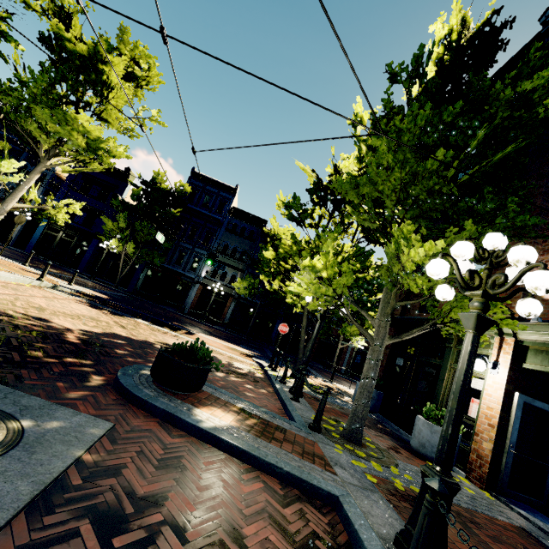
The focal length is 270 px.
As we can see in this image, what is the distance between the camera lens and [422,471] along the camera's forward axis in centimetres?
295

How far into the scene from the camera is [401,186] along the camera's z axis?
545 centimetres

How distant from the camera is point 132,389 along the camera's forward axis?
4219 mm

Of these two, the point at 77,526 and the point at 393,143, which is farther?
the point at 393,143

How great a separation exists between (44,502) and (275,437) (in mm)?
3246

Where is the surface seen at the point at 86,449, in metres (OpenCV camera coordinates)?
(-1.86, 1.74, 2.72)

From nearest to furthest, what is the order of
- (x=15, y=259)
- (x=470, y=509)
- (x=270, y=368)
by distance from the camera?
(x=470, y=509) → (x=270, y=368) → (x=15, y=259)

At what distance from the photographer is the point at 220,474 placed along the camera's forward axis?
319 cm

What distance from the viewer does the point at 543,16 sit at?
29.6ft

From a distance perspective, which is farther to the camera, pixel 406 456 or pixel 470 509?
pixel 406 456

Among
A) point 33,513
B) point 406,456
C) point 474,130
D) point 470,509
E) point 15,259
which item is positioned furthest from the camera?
point 15,259

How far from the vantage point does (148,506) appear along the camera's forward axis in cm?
235

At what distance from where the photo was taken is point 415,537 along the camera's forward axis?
2.48 m

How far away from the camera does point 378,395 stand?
10398mm

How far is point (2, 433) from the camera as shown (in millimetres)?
2504

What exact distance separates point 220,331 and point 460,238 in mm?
19856

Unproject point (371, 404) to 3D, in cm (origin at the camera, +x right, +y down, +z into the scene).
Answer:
(365, 487, 1030)

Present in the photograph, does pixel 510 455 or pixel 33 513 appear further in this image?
pixel 510 455

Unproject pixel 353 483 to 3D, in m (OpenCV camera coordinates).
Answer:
(1.14, 3.01, 3.96)

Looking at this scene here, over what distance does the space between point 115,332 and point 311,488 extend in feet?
23.3

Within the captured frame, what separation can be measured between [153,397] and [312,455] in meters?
2.70

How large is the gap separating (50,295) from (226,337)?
1164cm

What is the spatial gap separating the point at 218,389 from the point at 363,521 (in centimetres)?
364
